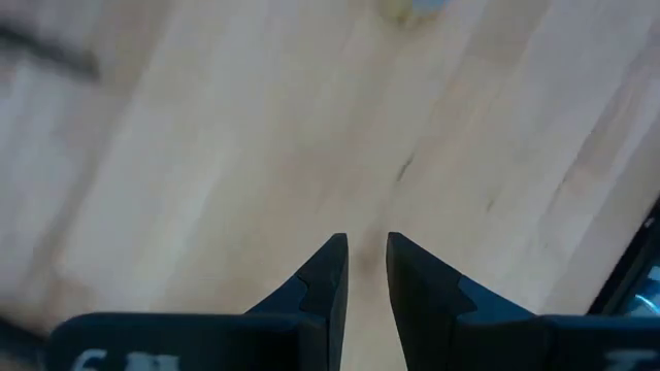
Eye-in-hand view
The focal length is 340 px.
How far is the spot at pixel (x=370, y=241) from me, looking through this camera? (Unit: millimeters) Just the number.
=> 311
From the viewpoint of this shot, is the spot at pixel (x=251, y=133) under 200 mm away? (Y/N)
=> N
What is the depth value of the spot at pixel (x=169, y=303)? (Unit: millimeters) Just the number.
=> 310
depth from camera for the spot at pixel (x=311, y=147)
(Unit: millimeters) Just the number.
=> 299
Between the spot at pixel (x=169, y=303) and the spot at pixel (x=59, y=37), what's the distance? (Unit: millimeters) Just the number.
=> 250
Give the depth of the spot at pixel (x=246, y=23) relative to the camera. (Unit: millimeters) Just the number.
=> 285
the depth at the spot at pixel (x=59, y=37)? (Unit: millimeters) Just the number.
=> 279
